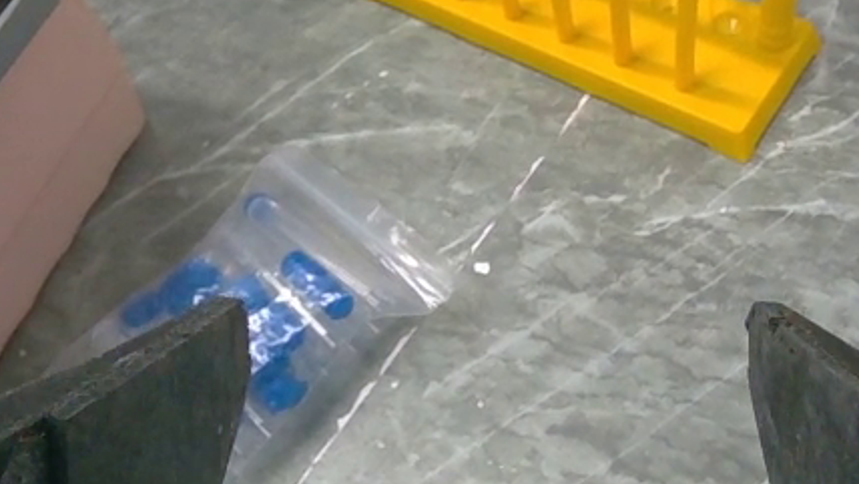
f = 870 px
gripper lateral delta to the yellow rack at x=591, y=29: right: 4 centimeters
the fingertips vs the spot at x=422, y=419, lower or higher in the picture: higher
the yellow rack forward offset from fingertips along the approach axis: 25 centimeters
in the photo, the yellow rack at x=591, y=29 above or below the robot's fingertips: above
